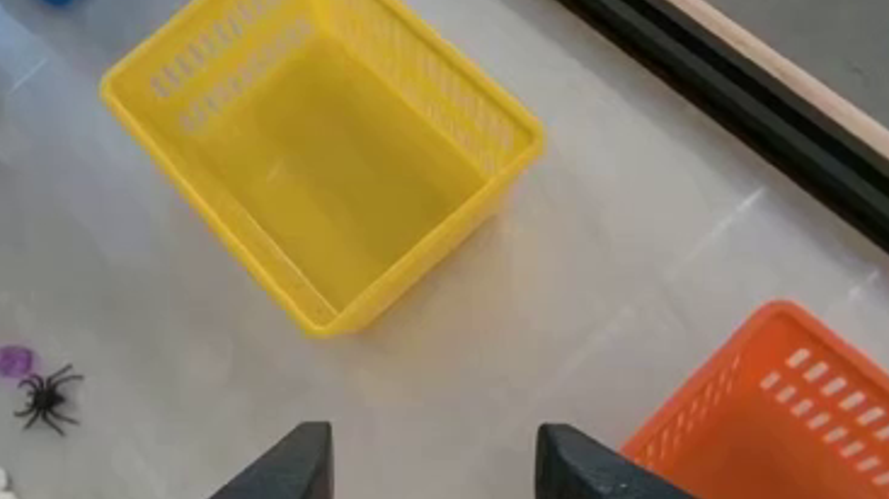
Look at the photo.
<question>which way sideways does the black spider @ (47,398) need to go in the picture to line up with the gripper?</question>
<answer>right</answer>
<question>how far and which way, in camera directions (left/right, up/down, forward/back), is the yellow basket @ (325,129) from the small purple trinket @ (8,359)? (Unit: cm) Use signs: + is left and up and forward.</question>
<answer>[-14.5, 10.4, -0.2]</answer>
<question>Compared with the black spider @ (47,398), is the yellow basket @ (325,129) down or up in the picture?</question>
<answer>up</answer>
